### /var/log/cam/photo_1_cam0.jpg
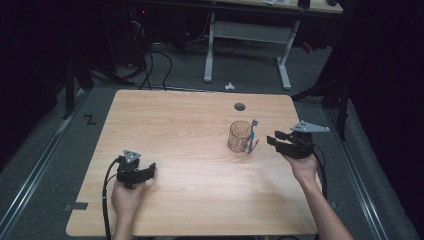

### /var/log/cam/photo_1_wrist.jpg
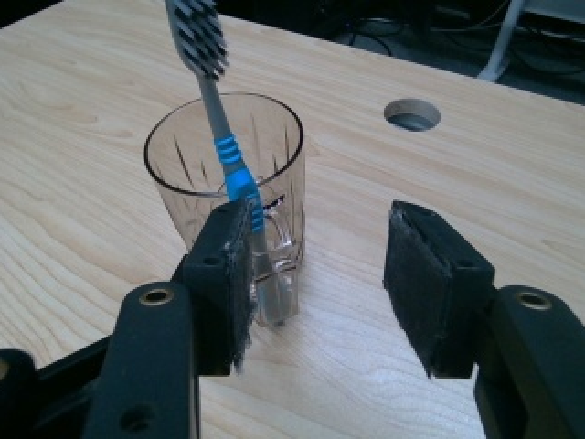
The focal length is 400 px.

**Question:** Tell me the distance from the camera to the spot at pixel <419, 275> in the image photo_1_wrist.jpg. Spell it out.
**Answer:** Nine centimetres

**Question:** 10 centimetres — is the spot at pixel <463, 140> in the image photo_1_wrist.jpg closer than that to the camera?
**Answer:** No

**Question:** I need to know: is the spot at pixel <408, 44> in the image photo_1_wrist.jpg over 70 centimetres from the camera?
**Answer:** Yes

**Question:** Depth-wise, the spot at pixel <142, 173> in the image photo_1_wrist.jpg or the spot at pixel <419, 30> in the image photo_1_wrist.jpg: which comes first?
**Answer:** The spot at pixel <142, 173> in the image photo_1_wrist.jpg

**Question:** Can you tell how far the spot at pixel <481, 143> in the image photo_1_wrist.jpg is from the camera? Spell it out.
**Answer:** Thirty-three centimetres

